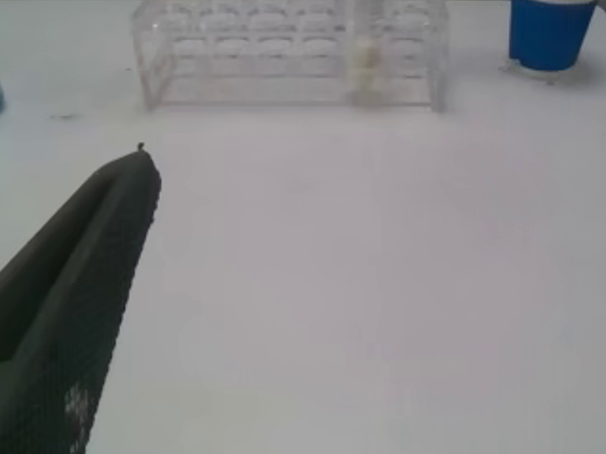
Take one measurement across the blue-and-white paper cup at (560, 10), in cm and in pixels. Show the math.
Physical size ≈ 6.4 cm
Edge pixels: (512, 9), (594, 11)
Apparent size = sqrt((594 - 512)^2 + (11 - 9)^2) = 82 px
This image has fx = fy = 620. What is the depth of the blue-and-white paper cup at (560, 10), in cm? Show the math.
Depth = focal length * physical size / apparent size = 620 * 6.4 / 82 = 48.4 cm
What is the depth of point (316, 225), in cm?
37.9
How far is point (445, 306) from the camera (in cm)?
32.7
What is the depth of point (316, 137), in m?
0.457
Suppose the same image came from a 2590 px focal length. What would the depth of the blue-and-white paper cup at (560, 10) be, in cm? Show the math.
Depth = focal length * physical size / apparent size = 2590 * 6.4 / 82 = 202.1 cm
